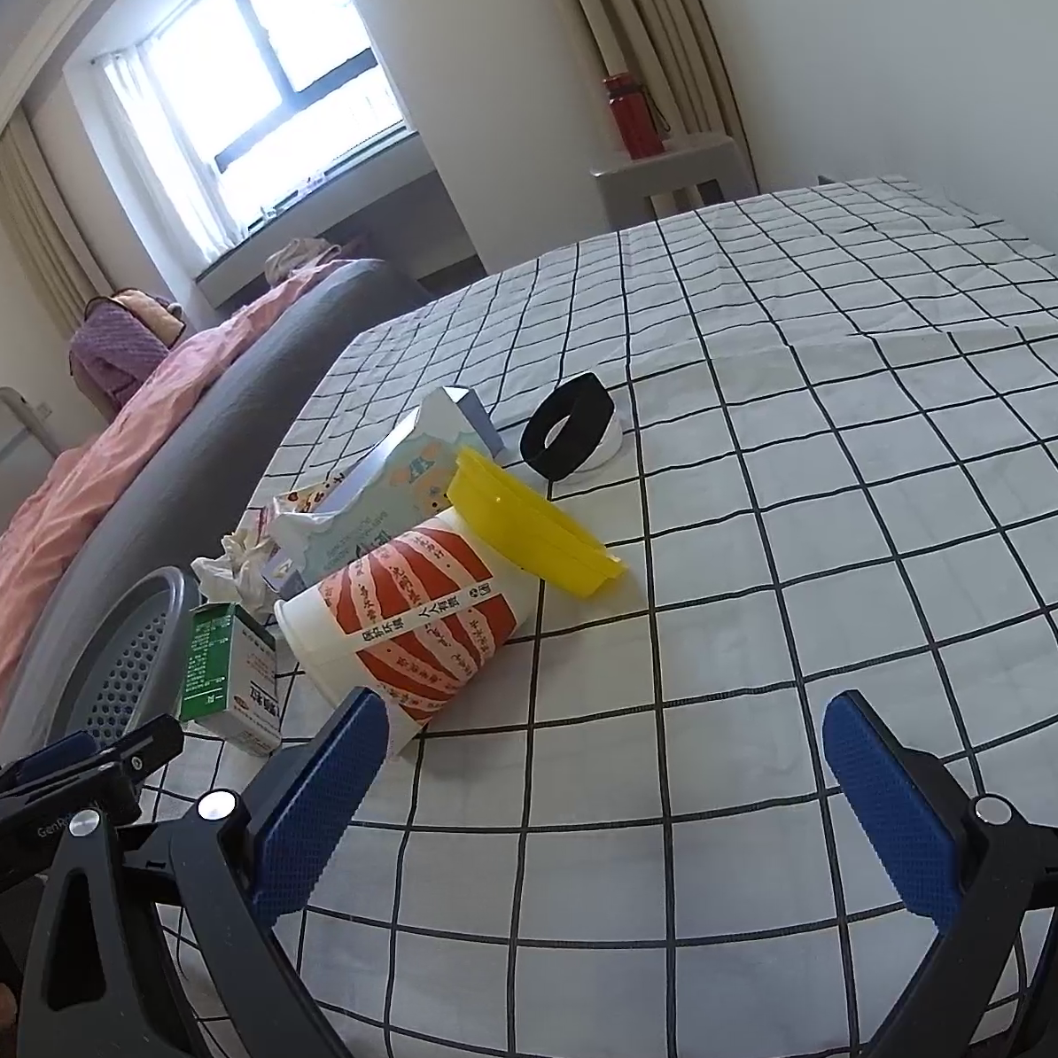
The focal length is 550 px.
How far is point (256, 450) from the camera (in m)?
0.669
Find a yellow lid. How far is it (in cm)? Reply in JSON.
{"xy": [535, 524], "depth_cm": 17.5}
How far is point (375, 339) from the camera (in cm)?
56.1
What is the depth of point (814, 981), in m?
0.098
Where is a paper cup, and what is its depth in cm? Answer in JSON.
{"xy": [419, 622], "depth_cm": 16.9}
